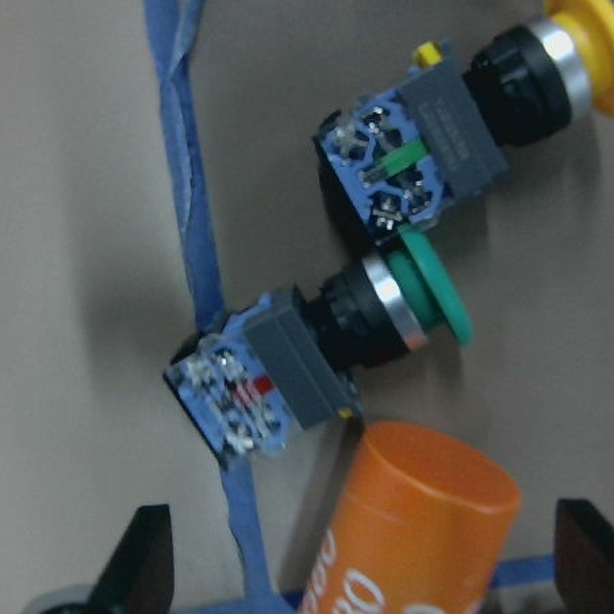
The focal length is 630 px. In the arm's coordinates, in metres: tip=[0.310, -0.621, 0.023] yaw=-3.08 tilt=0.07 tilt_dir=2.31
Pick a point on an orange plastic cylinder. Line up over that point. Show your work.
Orange plastic cylinder: pixel (413, 518)
Where the gripper would land: (354, 502)
Error right in the picture ≈ 0.014 m
Error up in the picture ≈ 0.000 m
Picture right, in the arm's axes = (cos(yaw), sin(yaw)) = (cos(-3.08), sin(-3.08)) = (-0.998, -0.062)
Picture up, in the arm's axes = (-sin(yaw), cos(yaw)) = (0.062, -0.998)
Move = error right × picture right + error up × picture up = 0.014 × (-0.998, -0.062) + 0.000 × (0.062, -0.998) = (-0.014, -0.001) m
Goal = tip + move = (0.310, -0.621) + (-0.014, -0.001) = (0.296, -0.622) m
Distance to move = √((-0.014)² + (-0.001)²) = 0.014 m
Lined up before moving (within 0.02 m)? 0.014 < 0.02, so yes
